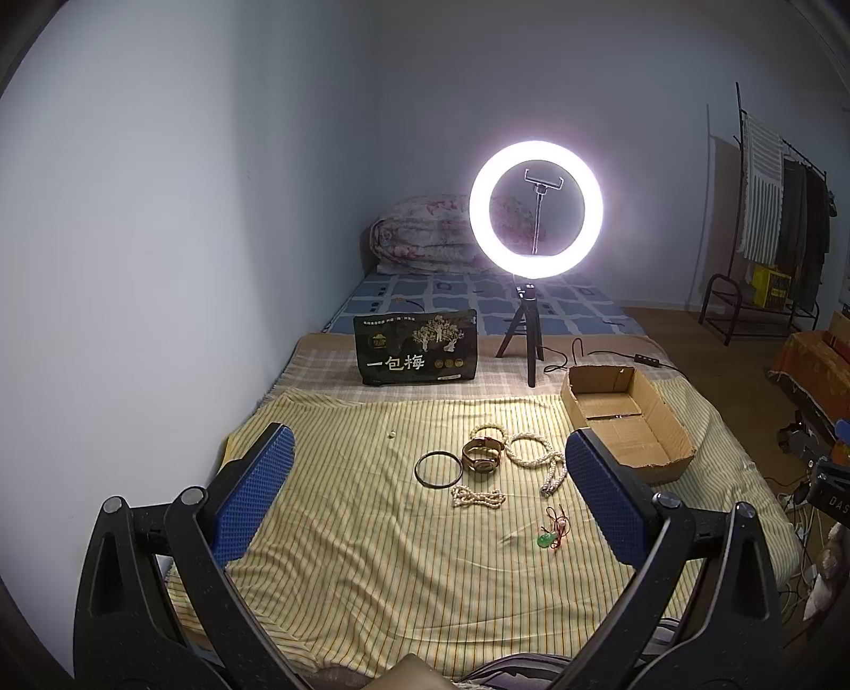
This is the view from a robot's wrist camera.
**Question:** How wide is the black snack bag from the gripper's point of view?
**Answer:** I'd put it at 5.5 in.

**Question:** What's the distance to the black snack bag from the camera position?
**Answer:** Around 24.7 in.

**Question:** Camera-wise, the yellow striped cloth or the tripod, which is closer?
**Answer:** The yellow striped cloth is the nearer one.

